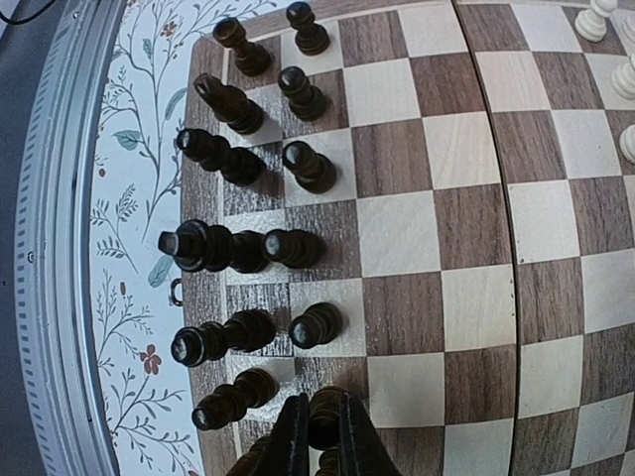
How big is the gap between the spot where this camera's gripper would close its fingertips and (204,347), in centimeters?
4.0

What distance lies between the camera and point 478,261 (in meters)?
0.12

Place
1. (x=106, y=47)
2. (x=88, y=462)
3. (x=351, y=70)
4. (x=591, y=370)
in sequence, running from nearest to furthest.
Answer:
(x=591, y=370) < (x=351, y=70) < (x=88, y=462) < (x=106, y=47)

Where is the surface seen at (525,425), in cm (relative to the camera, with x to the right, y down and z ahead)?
(8.1, 7.5, 10.1)

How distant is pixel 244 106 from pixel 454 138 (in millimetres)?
86

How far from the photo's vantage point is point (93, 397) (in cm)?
19.1

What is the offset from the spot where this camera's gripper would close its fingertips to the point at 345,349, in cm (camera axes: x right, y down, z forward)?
(0.9, -0.8, 3.2)

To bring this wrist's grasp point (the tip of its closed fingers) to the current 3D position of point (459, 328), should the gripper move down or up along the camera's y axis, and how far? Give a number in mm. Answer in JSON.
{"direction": "up", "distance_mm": 18}

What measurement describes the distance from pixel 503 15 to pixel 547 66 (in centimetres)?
3.3

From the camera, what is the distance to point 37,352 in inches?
8.45

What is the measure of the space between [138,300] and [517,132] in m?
0.22

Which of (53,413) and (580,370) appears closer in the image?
(580,370)

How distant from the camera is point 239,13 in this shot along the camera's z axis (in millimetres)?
192

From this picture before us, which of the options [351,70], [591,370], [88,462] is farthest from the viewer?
[88,462]

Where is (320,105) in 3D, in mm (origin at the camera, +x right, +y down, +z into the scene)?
(1, -55, 136)

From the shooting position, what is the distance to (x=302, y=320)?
0.10 metres

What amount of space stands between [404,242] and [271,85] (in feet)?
0.31

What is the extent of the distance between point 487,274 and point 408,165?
5.1cm

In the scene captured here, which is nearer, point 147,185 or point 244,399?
point 244,399

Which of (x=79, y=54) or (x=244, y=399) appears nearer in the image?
(x=244, y=399)

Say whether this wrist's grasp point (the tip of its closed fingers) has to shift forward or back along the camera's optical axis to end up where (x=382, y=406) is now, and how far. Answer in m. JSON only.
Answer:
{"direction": "forward", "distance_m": 0.025}

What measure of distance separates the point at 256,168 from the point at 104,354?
171 millimetres

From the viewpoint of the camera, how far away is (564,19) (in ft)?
0.37

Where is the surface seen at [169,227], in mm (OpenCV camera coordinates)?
(-87, -5, 184)

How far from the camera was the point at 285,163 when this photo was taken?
0.371 ft

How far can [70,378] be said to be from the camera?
0.657ft

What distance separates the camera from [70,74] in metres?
0.24
